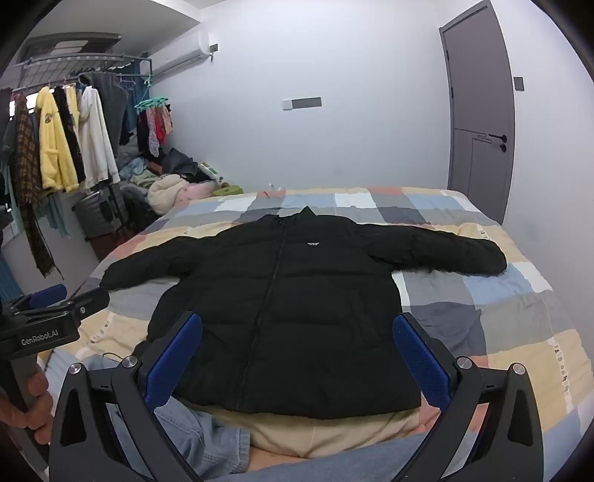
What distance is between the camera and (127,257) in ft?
2.274

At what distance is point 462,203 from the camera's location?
0.879 metres

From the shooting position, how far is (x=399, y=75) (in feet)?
4.631

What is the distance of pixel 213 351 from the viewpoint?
0.359m

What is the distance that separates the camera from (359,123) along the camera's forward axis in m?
1.738

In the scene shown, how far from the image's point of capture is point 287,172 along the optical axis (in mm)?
2080

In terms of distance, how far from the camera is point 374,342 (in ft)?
1.150

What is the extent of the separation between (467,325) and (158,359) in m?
0.536

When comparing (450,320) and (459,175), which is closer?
(450,320)

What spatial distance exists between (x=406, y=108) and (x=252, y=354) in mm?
2143

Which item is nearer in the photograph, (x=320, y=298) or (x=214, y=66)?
(x=320, y=298)

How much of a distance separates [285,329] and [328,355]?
95 mm

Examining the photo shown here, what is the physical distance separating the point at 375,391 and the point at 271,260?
1.437ft

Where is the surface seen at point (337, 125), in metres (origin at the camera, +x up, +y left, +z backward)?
(1.070, -0.376, -1.782)

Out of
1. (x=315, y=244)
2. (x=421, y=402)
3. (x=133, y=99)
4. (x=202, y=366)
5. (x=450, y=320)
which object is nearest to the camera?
(x=421, y=402)

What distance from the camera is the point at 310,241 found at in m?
0.685

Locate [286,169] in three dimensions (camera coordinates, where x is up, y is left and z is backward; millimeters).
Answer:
(735, 82, -2069)

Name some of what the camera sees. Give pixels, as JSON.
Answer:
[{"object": "checked quilt", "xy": [501, 296]}]
